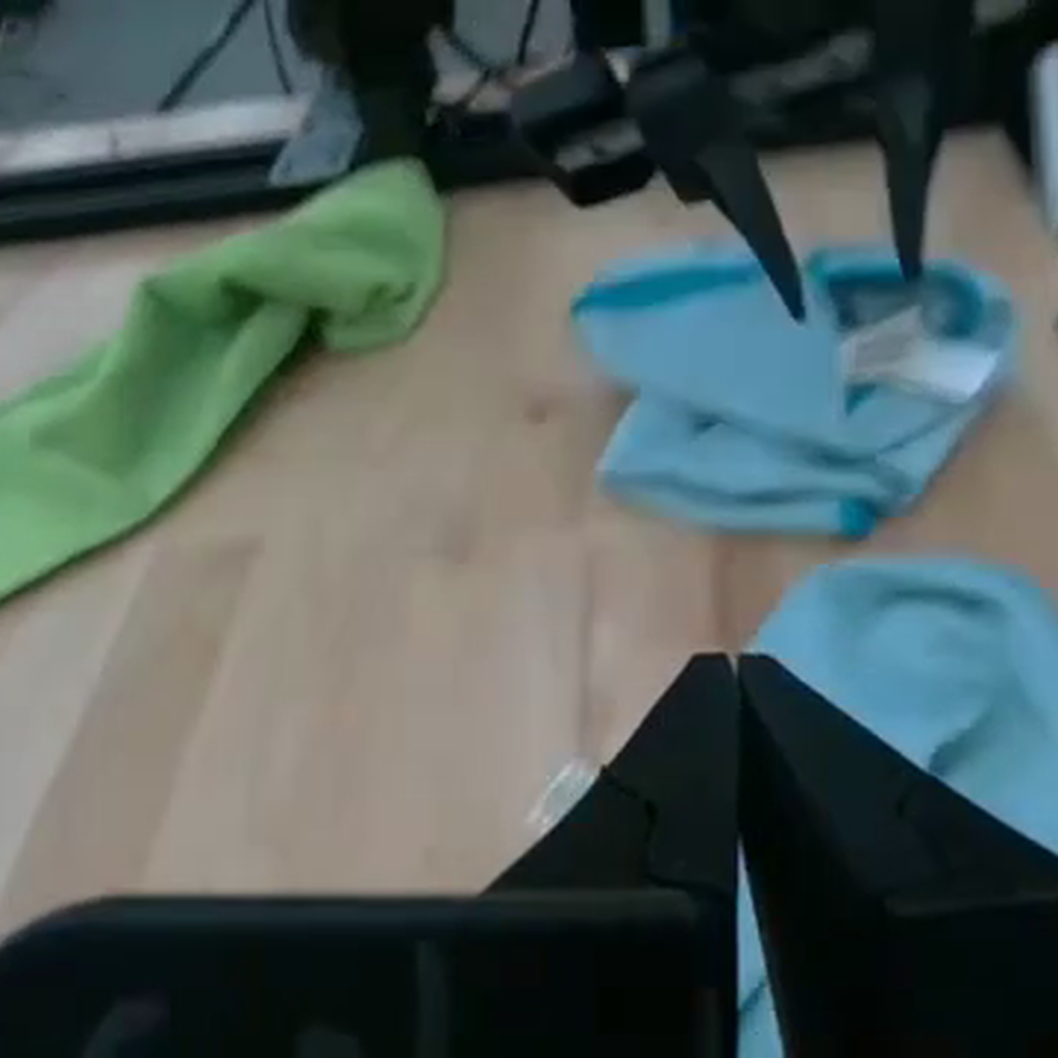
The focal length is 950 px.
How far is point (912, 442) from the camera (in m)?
0.37
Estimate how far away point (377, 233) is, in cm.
50.1
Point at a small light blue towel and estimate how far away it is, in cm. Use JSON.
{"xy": [930, 642], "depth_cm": 30.6}
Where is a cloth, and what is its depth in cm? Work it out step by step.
Pixel: (57, 474)
Endpoints: (108, 338), (199, 465)
Span in pixels = √((199 - 108)² + (465 - 338)²) = 156 px
Physical span ≈ 7.1 cm
Depth = focal length · physical span / span in pixels = 950 · 7.1 / 156 = 43.2 cm
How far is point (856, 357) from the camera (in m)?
0.39
